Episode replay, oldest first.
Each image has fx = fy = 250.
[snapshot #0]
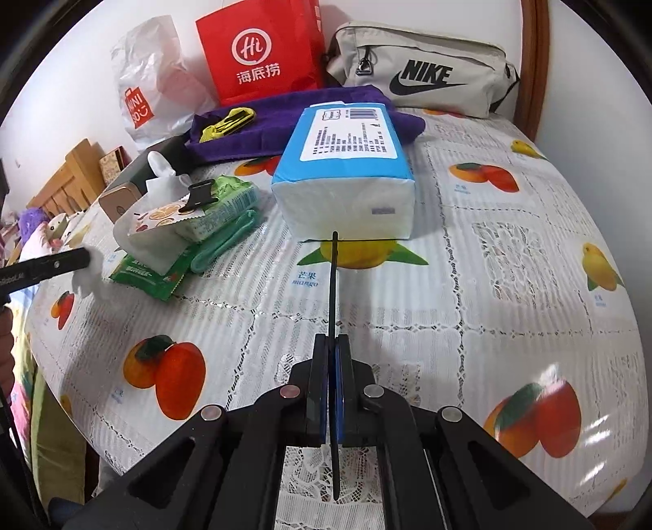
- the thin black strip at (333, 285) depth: 5.7 in.
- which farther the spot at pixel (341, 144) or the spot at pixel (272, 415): The spot at pixel (341, 144).
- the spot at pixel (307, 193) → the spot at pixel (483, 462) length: 6.2 in.
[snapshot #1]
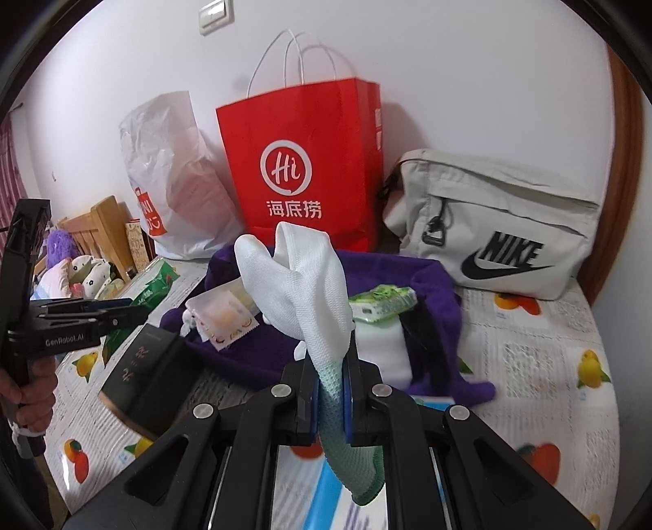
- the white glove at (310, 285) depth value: 4.0 in.
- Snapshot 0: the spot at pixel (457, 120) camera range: 13.1 in.
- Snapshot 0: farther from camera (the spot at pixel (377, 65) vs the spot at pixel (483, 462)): The spot at pixel (377, 65).
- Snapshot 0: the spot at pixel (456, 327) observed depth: 5.2 in.
